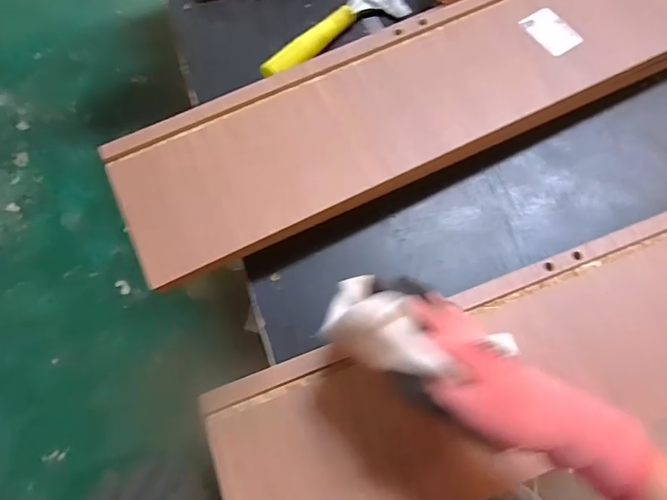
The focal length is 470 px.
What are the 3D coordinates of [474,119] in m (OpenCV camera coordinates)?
(0.148, -0.136, 0.476)

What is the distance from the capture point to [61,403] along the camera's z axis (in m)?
1.243

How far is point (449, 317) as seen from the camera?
1.149ft

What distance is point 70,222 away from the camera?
4.785ft

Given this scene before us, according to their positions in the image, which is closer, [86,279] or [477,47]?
[477,47]

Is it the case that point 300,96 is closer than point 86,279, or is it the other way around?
point 300,96

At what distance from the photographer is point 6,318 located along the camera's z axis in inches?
50.80

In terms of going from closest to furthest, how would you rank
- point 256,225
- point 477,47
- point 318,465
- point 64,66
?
point 318,465, point 256,225, point 477,47, point 64,66

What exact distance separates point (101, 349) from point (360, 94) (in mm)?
1111

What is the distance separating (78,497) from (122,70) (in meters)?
1.318

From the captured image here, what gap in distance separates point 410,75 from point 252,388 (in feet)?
1.162

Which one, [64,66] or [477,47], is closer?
[477,47]

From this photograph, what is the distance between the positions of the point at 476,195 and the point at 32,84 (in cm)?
172.4

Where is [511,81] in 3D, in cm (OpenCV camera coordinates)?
(19.2, -18.1, 48.6)

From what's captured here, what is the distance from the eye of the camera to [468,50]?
50.3 centimetres

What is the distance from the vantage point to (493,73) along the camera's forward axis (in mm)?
490

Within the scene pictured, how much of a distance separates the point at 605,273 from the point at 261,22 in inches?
20.55

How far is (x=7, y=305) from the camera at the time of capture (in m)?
1.308

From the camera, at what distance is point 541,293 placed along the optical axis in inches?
17.60

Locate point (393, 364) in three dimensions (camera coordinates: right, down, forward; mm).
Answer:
(40, 73, 299)

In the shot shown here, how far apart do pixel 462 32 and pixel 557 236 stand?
9.82 inches

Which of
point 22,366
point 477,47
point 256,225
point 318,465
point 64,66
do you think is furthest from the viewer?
point 64,66

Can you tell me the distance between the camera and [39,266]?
139.5 cm
